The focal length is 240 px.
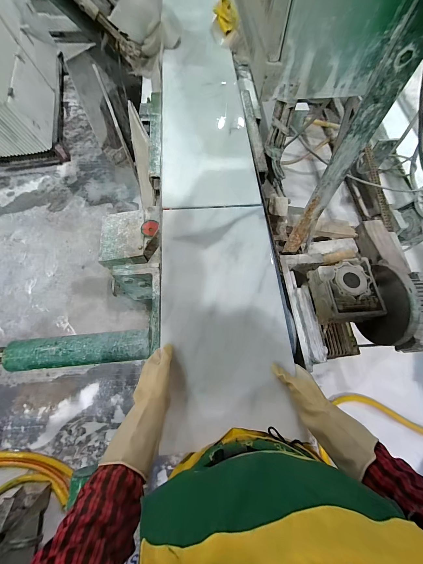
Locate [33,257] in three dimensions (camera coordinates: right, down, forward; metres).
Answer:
(-1.086, -0.148, 1.437)

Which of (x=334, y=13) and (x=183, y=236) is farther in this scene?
(x=183, y=236)

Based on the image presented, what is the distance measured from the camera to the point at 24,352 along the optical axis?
0.641 m

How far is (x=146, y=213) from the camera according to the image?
1136mm

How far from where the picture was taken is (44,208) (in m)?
1.586

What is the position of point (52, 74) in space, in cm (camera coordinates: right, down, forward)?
(-123.3, -160.5, 182.1)

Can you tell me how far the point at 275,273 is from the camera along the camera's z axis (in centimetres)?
62.7

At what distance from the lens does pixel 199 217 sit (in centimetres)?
69.0

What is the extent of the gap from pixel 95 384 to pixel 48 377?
23.8cm

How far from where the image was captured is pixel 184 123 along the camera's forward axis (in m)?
0.850

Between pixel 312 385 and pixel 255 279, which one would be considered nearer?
pixel 312 385

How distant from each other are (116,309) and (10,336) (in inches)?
22.19

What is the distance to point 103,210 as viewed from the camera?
5.287 feet

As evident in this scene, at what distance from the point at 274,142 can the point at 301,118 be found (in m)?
0.587

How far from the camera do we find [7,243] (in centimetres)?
144.5

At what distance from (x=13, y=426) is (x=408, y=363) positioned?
192.3cm

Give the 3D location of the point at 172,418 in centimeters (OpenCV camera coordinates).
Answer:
(-7.9, 28.1, 48.4)

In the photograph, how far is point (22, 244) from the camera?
1.457m

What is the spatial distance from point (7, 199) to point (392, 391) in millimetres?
2593

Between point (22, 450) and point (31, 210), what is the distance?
139.2 centimetres

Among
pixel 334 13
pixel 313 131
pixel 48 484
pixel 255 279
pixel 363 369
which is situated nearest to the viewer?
pixel 334 13

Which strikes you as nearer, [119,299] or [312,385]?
[312,385]

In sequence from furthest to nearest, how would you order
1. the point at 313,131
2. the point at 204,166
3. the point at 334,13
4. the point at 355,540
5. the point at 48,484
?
the point at 313,131 → the point at 48,484 → the point at 204,166 → the point at 334,13 → the point at 355,540
